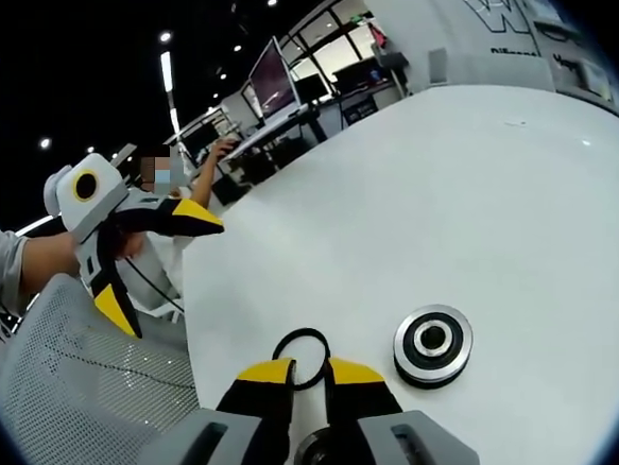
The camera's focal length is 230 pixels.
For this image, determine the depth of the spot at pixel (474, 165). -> It's about 200 millimeters away.
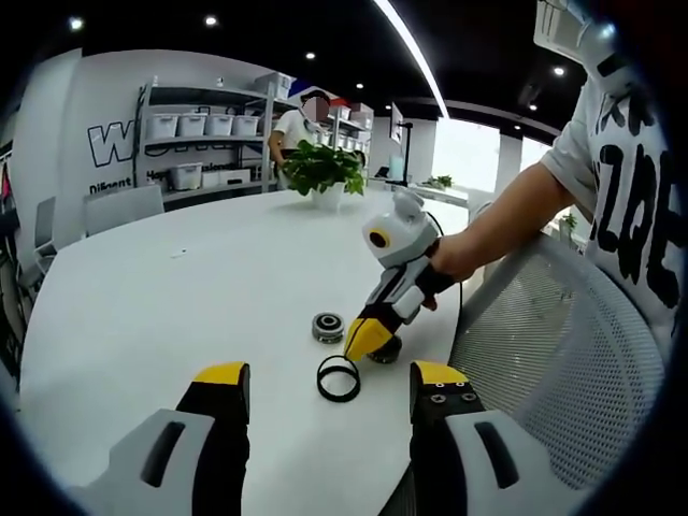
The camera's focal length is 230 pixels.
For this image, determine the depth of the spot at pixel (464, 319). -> It's about 353 millimeters away.
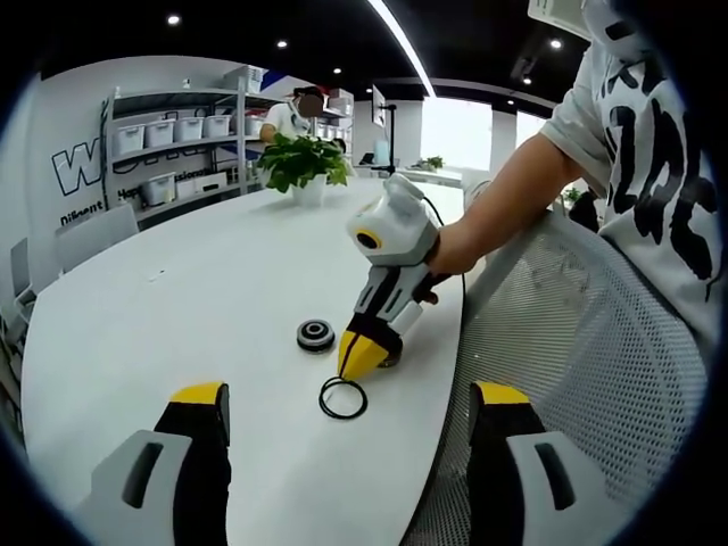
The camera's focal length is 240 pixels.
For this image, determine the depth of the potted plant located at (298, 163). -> It's about 809 millimeters away.
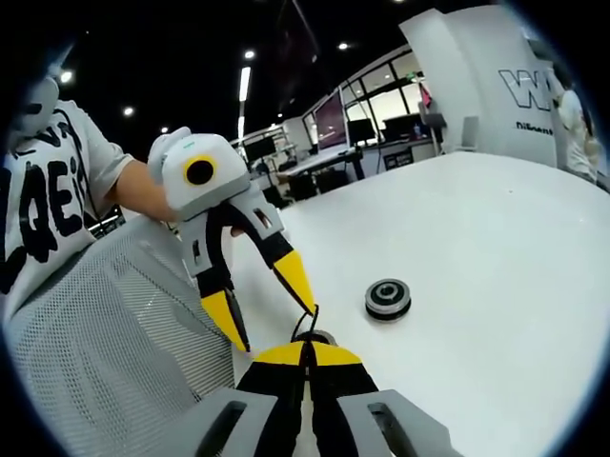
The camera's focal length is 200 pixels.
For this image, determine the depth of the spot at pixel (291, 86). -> It's about 2952 millimeters away.
